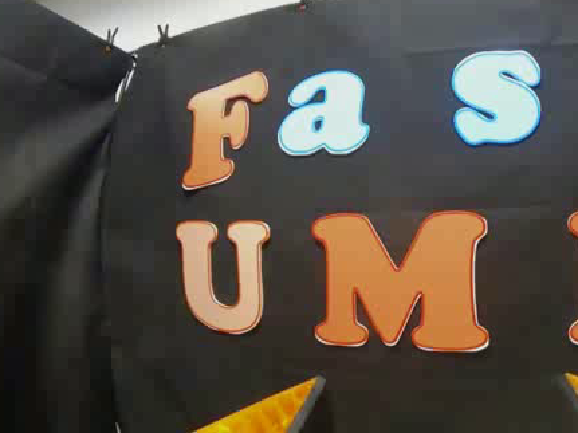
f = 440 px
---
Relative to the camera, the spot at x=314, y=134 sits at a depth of 0.93 m.
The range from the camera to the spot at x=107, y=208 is 1.24 m.
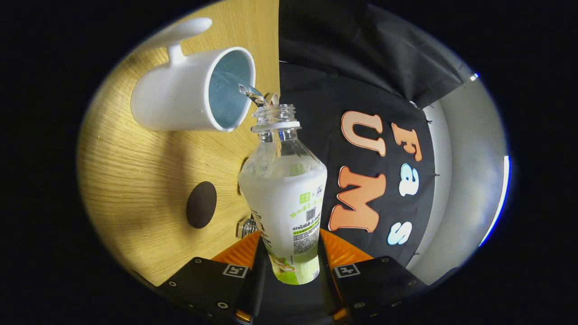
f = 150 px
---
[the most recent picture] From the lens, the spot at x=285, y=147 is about 0.08 m away.
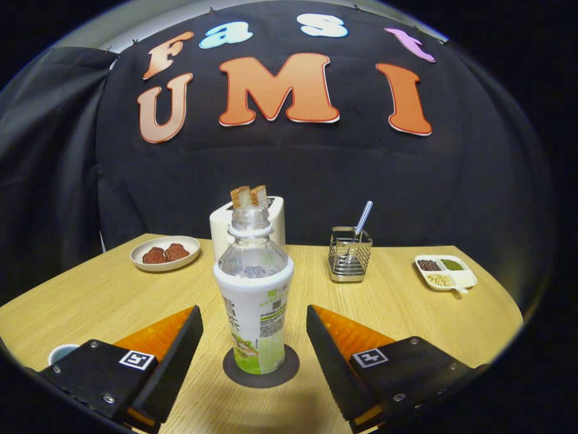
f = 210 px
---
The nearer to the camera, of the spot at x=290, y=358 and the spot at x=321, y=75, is the spot at x=290, y=358.
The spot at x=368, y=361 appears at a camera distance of 0.06 m.
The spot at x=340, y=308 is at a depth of 0.30 m.
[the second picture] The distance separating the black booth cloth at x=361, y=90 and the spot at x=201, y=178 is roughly 1.01 m.
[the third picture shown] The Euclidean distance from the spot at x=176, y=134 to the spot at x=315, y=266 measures 0.60 m.
